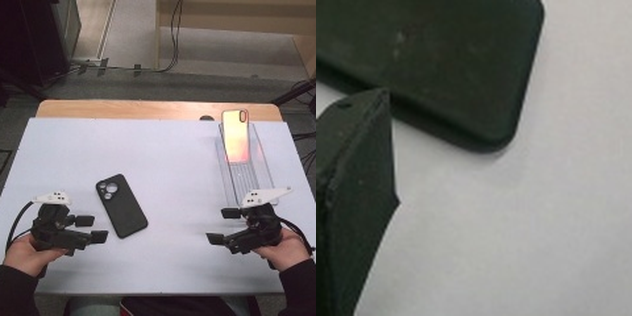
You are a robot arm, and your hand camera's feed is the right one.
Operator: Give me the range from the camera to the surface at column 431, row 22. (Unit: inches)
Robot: Close to 7.1 inches.
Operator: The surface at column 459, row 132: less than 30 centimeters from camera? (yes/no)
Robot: Yes
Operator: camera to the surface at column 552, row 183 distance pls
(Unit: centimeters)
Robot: That's 18.8 centimeters.
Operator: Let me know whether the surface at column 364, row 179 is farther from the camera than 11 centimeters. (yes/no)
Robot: No
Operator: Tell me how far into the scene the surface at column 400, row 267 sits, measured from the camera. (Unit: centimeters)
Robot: Estimated at 15.6 centimeters.
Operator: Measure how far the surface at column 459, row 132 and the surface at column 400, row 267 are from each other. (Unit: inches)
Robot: Approximately 1.8 inches.
